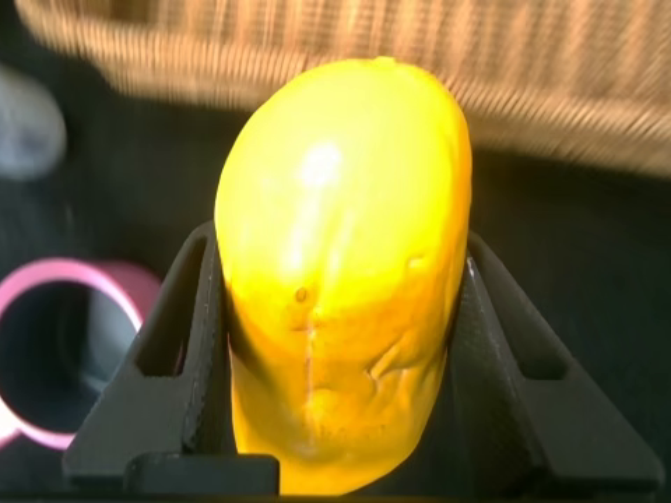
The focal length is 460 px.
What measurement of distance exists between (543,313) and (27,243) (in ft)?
0.96

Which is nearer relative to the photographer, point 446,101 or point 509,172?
point 446,101

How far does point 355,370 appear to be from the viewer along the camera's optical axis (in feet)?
0.35

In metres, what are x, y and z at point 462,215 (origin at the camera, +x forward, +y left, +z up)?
(0.106, -0.028, 0.008)

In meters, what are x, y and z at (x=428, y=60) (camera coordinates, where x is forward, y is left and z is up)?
(0.241, -0.048, 0.099)

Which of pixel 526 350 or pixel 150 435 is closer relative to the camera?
pixel 150 435

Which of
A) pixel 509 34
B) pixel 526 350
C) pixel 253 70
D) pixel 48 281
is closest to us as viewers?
pixel 526 350

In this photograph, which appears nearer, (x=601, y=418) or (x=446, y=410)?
(x=601, y=418)

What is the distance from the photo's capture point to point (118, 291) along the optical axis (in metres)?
0.20

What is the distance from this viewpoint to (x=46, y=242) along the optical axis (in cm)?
25.3

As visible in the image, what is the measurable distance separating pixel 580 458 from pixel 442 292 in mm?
42

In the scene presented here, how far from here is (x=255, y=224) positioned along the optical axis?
99mm

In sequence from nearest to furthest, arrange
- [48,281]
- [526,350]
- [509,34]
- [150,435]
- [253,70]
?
[150,435]
[526,350]
[253,70]
[48,281]
[509,34]

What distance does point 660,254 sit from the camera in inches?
9.64

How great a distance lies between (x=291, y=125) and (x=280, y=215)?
0.82 inches

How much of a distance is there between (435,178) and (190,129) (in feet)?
0.61

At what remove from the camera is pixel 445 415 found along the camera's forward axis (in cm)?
25.3

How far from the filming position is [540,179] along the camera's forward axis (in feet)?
0.80

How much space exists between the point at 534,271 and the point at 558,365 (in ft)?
0.54

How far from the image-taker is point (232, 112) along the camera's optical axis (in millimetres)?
246

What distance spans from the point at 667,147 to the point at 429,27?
123 millimetres

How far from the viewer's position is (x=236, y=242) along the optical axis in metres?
0.10

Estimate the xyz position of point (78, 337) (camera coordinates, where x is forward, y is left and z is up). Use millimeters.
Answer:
(255, 151, -51)
